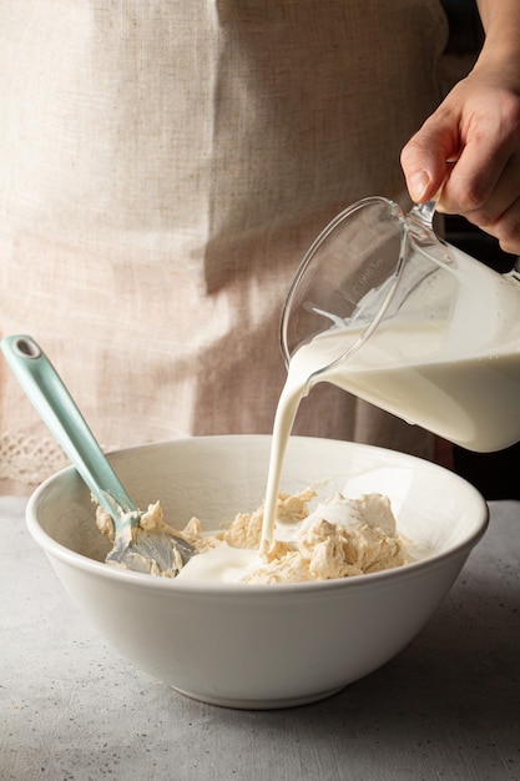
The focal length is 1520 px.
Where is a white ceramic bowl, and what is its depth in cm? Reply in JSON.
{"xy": [260, 619], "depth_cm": 88.9}
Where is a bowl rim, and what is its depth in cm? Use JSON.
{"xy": [257, 588], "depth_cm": 87.8}
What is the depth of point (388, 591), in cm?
90.9
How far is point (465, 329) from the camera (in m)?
1.005
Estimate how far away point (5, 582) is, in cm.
115.3
